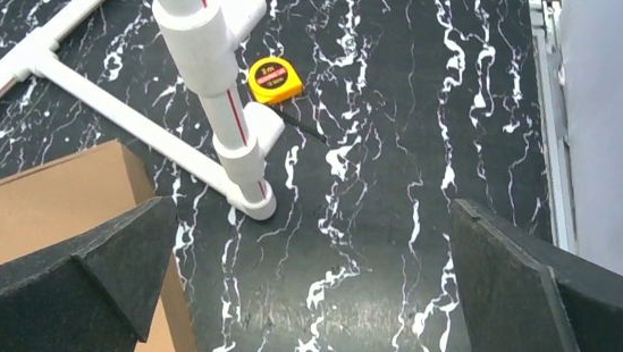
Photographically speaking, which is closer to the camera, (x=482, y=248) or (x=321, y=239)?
(x=482, y=248)

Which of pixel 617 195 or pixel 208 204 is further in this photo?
pixel 208 204

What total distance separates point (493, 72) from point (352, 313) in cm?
34.1

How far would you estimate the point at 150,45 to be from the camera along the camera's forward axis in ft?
2.114

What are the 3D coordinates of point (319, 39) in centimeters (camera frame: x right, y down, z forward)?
(1.1, -17.8, 63.3)

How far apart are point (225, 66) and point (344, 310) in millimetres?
307

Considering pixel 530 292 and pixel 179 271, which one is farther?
pixel 179 271

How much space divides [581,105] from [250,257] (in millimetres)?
414

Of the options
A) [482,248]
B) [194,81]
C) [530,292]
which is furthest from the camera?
[194,81]

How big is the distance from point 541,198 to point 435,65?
20.5 centimetres

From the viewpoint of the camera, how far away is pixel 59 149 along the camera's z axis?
591 millimetres

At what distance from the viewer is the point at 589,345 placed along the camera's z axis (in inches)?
2.75

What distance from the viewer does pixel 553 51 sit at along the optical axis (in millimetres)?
619

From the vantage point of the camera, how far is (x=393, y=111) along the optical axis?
1.923 feet

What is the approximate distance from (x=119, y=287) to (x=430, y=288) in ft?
1.424

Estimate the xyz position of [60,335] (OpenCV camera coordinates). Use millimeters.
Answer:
(-44, 28, 89)

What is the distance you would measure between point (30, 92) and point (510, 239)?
665 mm

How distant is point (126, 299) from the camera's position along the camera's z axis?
117 mm

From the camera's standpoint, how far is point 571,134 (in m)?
0.576

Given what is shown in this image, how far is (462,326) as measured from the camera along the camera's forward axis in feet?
1.600

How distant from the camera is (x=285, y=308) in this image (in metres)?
0.506

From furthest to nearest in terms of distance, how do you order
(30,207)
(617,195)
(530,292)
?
1. (30,207)
2. (617,195)
3. (530,292)

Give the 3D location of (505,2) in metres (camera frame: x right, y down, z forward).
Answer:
(0.263, -0.234, 0.641)
